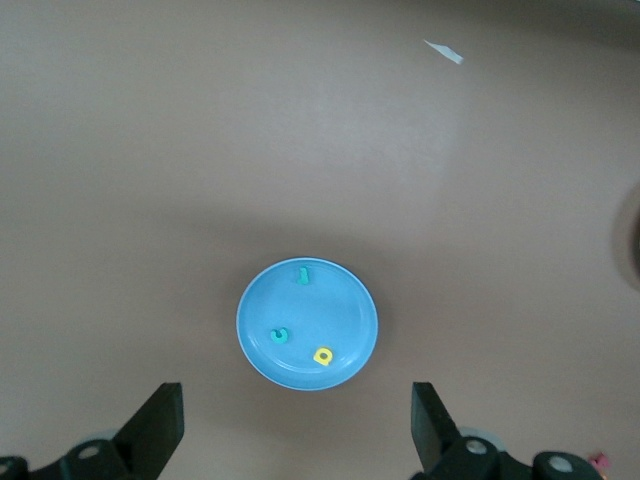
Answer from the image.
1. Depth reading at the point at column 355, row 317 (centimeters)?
56.1cm.
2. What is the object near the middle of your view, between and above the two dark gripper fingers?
It is a blue plate with a few small colourful pieces on it.
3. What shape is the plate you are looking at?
Round
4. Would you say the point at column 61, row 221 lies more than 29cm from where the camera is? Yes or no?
Yes.
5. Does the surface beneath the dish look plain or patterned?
Plain, with no pattern
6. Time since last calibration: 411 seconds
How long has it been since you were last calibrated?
It has been 411 seconds since my last calibration.
